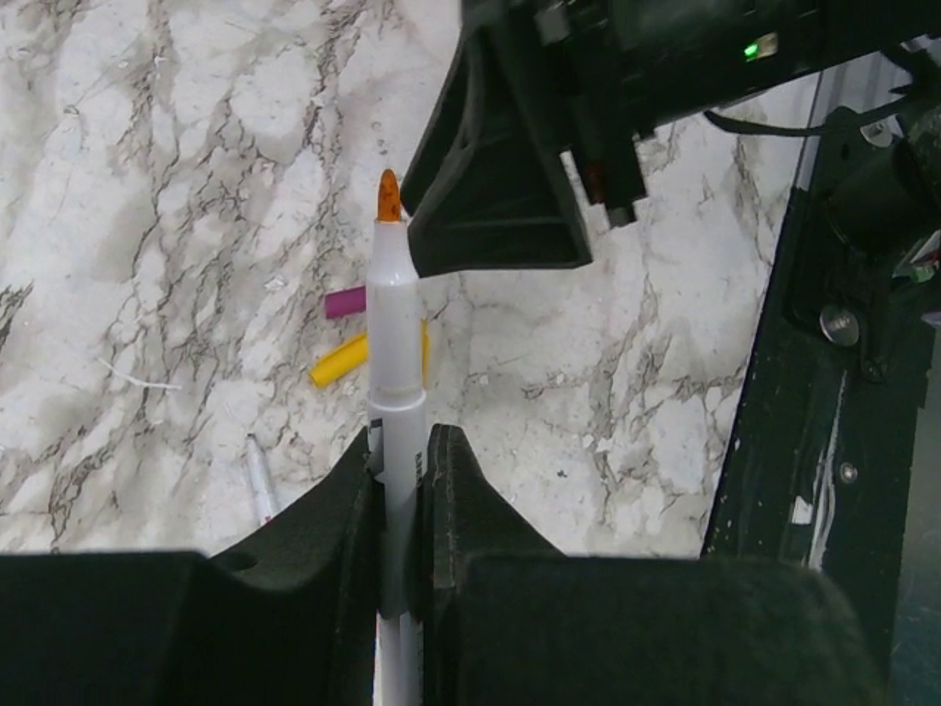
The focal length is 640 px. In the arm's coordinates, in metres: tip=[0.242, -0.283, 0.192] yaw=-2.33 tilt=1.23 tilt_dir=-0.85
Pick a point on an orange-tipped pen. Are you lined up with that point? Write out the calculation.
Orange-tipped pen: at (396, 339)
Where the gripper would land, going straight down: (339, 520)
Offset right in the image ≈ -0.013 m, ignoring height (the point only appears right of the landing spot because of the viewpoint)
Offset up in the image ≈ 0.002 m
Image right, in the arm's axes = (cos(yaw), sin(yaw)) = (cos(-2.33), sin(-2.33)) = (-0.688, -0.725)
Image up, in the arm's axes = (-sin(yaw), cos(yaw)) = (0.725, -0.688)
Move = offset right × image right + offset up × image up = -0.013 × (-0.688, -0.725) + 0.002 × (0.725, -0.688) = (0.010, 0.008) m
Goal = tip + move = (0.242, -0.283) + (0.010, 0.008) = (0.252, -0.275) m
Distance to move = √(0.010² + 0.008²) = 0.013 m
Lined up (within 0.02 m)? 0.013 < 0.02, so yes
